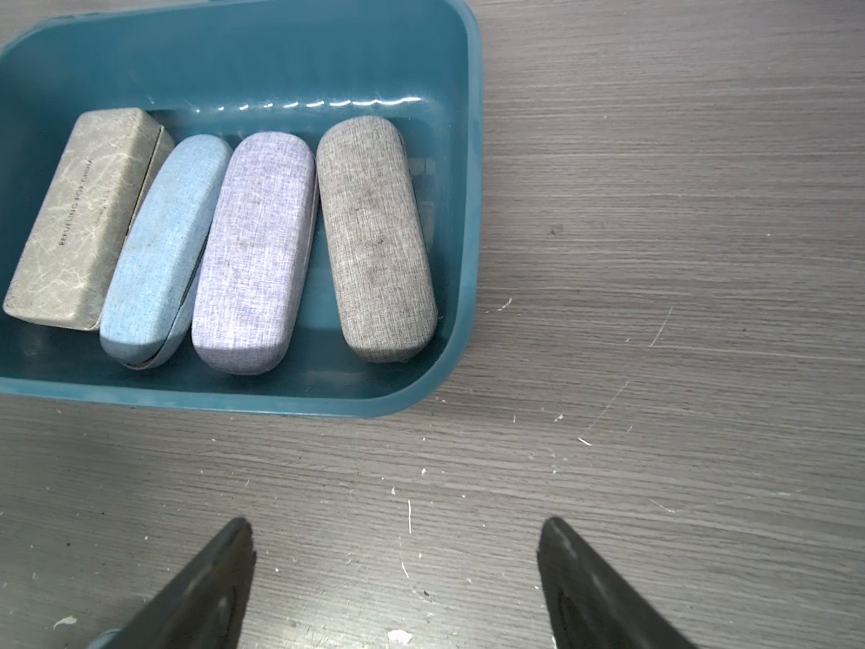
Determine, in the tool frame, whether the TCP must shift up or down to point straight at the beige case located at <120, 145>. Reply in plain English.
In gripper coordinates, the vertical direction toward the beige case located at <120, 145> is up.
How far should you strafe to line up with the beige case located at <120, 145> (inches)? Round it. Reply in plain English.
To be in line with the beige case located at <120, 145>, the fingertips should slide 8 in left.
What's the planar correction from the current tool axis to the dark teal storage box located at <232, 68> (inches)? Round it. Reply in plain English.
The alignment correction needed for the dark teal storage box located at <232, 68> in the gripper's own frame is 5 in left and 5 in up.
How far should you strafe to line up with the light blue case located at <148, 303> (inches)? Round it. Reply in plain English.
To be in line with the light blue case located at <148, 303>, the fingertips should slide 6 in left.
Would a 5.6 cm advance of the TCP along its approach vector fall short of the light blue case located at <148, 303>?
Yep
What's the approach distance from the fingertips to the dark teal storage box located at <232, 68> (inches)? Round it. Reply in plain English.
The axial distance from the jaws to the dark teal storage box located at <232, 68> is 10 in.
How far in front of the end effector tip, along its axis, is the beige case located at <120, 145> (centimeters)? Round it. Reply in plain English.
Depth-wise, along the approach, the beige case located at <120, 145> lies in front of the fingers by 22 cm.
